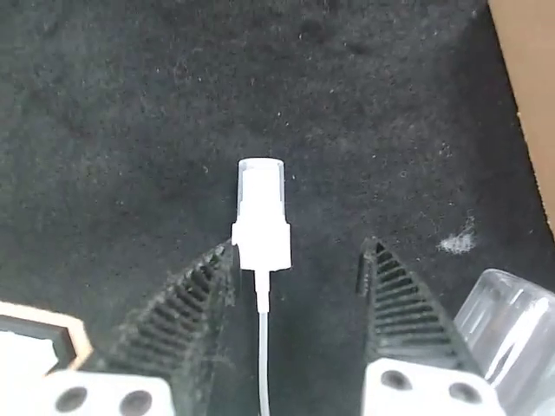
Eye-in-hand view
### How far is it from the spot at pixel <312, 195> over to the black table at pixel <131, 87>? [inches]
3.5in.

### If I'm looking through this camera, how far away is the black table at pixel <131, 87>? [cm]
16.4cm.

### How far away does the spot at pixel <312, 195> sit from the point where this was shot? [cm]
16.6cm.

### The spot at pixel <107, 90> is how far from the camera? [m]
0.164m.

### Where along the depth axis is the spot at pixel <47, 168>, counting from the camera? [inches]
6.4in.

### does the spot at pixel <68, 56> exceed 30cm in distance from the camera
No.

